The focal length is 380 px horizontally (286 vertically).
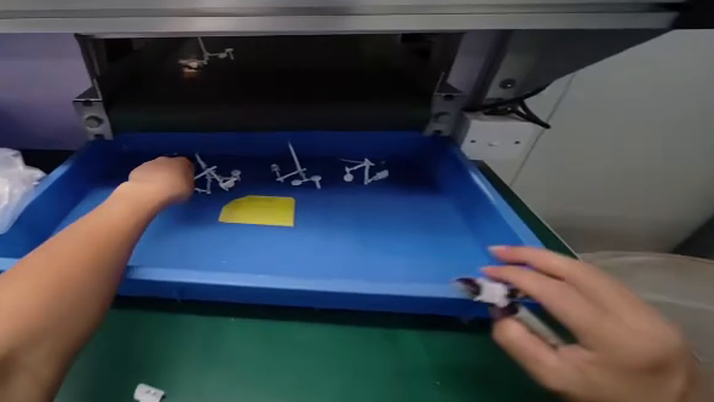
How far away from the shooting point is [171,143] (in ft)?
2.067

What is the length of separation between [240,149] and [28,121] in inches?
13.69

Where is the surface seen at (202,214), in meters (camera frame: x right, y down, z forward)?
(-0.208, 0.029, 0.505)

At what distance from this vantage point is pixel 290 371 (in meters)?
0.374

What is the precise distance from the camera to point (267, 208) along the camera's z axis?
0.538 m

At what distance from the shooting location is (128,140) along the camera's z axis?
60.7cm

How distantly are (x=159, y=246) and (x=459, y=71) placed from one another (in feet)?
1.704

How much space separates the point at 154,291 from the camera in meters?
0.364

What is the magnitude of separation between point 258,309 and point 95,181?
0.359m

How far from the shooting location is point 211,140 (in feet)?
2.116

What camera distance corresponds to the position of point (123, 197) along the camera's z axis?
0.342 meters

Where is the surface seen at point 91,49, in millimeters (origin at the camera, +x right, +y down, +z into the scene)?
(-406, -304, 472)

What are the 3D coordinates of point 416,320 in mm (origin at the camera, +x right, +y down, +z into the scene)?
(48, 146, 443)

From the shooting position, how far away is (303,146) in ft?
2.209

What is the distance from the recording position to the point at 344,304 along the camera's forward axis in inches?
16.36
